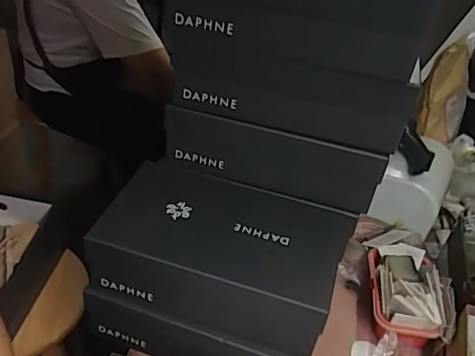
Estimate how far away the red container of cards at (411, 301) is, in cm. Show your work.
Edges: (411, 245), (411, 345)
Real size ≈ 15.4 cm
Apparent size = 345 − 245 = 100 px
Focal length ≈ 490 px
Distance = focal length × real size ÷ apparent size = 490 × 15.4 ÷ 100 = 75.5 cm
